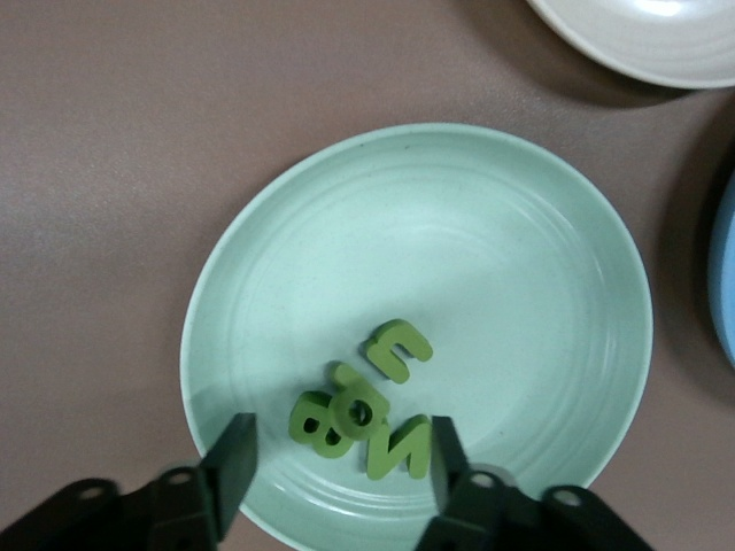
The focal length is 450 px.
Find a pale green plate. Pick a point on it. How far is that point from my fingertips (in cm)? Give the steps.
Where the fingertips would meet: pixel (343, 448), depth: about 16.4 cm
Pale green plate: pixel (457, 230), depth: about 19.3 cm
Ahead = object depth - fingertip depth = 19.3 - 16.4 = 2.9 cm
Right of the fingertips: about 4.8 cm
Down from the fingertips: about -8.4 cm
Total distance = sqrt(ahead^2 + right^2 + down^2) = sqrt(2.9^2 + 4.8^2 + (-8.4)^2) = 10.1 cm
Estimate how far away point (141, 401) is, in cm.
19.9
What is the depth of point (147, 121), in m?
0.172
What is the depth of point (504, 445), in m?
0.222
